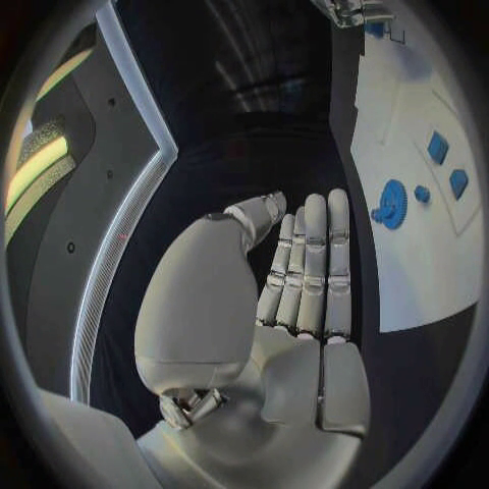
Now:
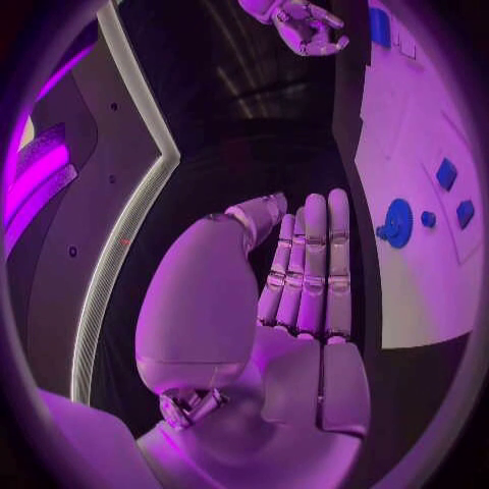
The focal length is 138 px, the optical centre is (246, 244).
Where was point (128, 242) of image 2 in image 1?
[127, 237]
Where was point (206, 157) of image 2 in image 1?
[204, 151]
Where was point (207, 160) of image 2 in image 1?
[205, 154]
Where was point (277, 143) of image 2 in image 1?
[275, 137]
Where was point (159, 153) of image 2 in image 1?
[157, 148]
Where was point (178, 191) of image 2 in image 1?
[177, 185]
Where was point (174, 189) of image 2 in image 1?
[172, 184]
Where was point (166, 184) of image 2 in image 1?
[164, 179]
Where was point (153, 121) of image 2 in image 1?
[151, 117]
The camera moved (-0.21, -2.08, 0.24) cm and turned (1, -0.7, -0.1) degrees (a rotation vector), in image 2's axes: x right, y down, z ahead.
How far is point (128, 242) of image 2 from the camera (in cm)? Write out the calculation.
Match in image 1: (127, 237)
Lens distortion: too large to triangulate
Depth ~ 109.1 cm
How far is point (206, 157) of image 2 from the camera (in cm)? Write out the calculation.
Match in image 1: (204, 151)
Lens distortion: too large to triangulate
Depth ~ 113.9 cm
